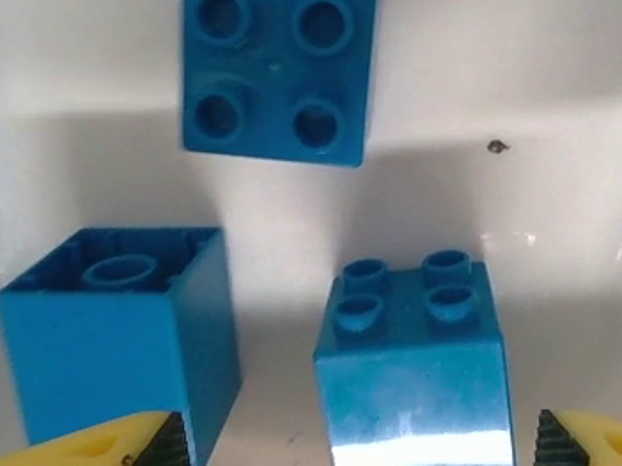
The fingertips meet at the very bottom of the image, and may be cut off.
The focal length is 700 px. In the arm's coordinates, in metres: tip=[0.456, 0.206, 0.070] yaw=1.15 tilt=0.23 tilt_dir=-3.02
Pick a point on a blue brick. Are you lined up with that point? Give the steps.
Blue brick: pixel (419, 396)
Where the gripper would land: (378, 361)
Offset right in the picture ≈ 0.007 m
Offset up in the picture ≈ -0.006 m
Picture right, in the arm's axes = (cos(yaw), sin(yaw)) = (cos(1.15), sin(1.15)) = (0.408, 0.913)
Picture up, in the arm's axes = (-sin(yaw), cos(yaw)) = (-0.913, 0.408)
Move = offset right * picture right + offset up * picture up = 0.007 * (0.408, 0.913) + (-0.006) * (-0.913, 0.408) = (0.008, 0.004) m
New position = tip + move = (0.456, 0.206) + (0.008, 0.004) = (0.464, 0.210) m
Length of the move = sqrt(0.008^2 + 0.004^2) = 0.009 m
Lined up (within 0.02 m)? 0.009 < 0.02, so yes
